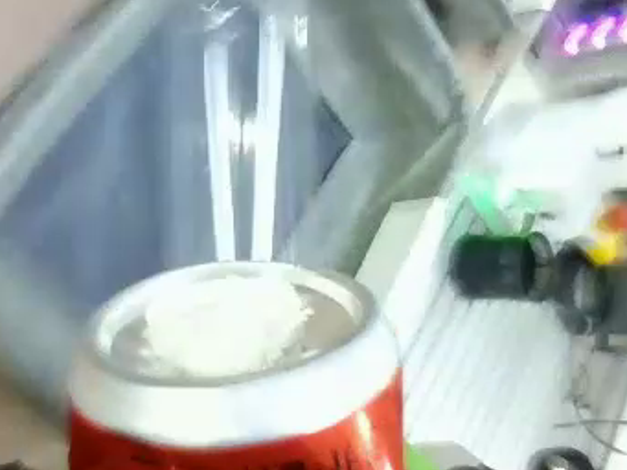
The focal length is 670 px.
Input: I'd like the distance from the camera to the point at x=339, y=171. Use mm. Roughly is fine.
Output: 458 millimeters
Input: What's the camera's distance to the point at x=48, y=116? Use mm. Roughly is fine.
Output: 236 millimeters
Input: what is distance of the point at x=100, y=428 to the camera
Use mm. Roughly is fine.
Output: 95 millimeters
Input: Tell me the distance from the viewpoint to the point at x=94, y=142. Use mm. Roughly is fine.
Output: 349 millimeters
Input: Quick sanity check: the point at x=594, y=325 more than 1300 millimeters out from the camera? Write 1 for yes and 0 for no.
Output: 0
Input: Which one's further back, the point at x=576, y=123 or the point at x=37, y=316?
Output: the point at x=576, y=123
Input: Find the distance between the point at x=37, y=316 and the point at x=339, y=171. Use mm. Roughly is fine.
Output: 227 millimeters
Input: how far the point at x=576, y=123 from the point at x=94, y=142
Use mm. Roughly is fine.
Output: 575 millimeters
